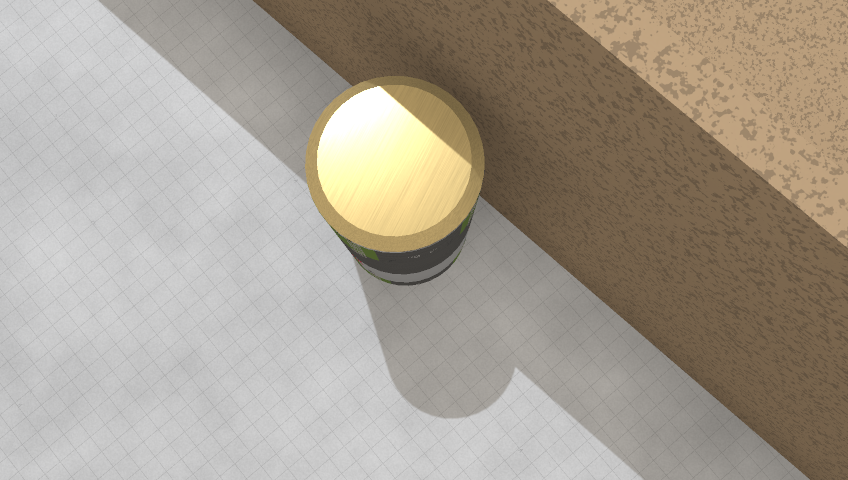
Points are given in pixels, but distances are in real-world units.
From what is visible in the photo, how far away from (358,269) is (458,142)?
0.465 feet

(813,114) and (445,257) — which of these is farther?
(813,114)

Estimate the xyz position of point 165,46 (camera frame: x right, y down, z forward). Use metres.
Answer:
(-0.117, -0.088, 0.403)

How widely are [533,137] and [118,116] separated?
0.724 ft

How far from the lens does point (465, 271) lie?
0.39 meters

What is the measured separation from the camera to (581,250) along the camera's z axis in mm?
335

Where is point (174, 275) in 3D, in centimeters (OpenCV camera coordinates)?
(-10.9, 1.6, 38.9)

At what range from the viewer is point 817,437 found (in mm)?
306

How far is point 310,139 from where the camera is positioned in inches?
10.35

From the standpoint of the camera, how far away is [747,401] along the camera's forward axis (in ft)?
1.12

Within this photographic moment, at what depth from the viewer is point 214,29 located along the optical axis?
0.40 m

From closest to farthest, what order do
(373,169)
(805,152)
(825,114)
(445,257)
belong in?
(805,152), (373,169), (445,257), (825,114)

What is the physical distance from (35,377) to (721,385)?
287 millimetres

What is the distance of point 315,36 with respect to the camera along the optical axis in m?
0.37

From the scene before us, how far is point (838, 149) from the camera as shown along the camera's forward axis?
0.39 metres

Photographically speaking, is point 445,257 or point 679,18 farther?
point 679,18

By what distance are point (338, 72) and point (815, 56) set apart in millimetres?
213
